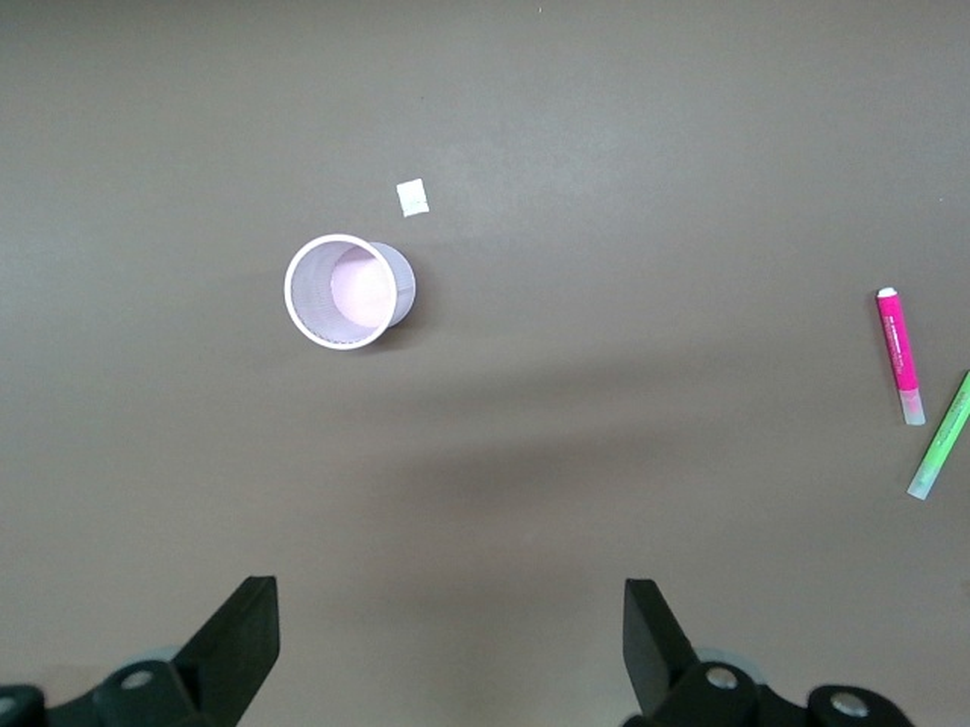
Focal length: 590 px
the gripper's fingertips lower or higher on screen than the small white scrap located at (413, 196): lower
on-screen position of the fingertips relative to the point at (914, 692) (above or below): above
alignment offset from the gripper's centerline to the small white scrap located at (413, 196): left by 61 mm / up by 189 mm
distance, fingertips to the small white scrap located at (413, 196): 441 mm
